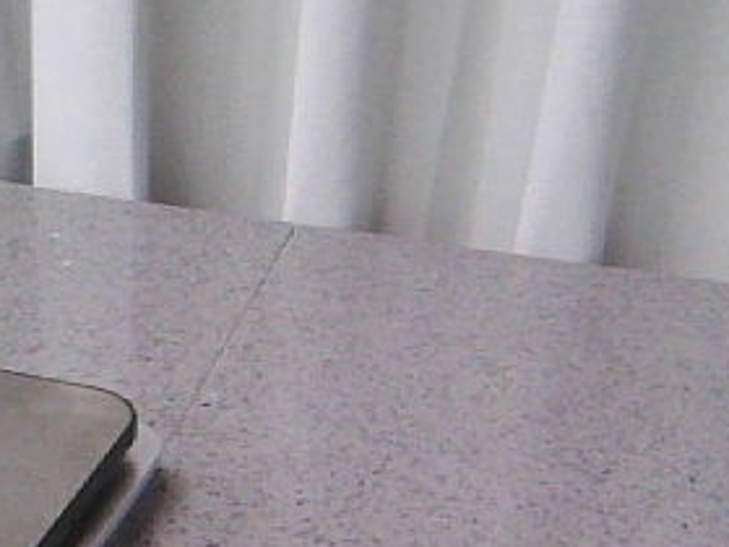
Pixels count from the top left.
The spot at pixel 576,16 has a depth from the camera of 65.7 cm.
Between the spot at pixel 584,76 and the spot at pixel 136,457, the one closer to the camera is the spot at pixel 136,457.
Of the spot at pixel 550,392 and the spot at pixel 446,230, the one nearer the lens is the spot at pixel 550,392.
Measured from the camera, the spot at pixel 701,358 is 61.1 cm away.
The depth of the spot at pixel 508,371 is 57.7 cm.
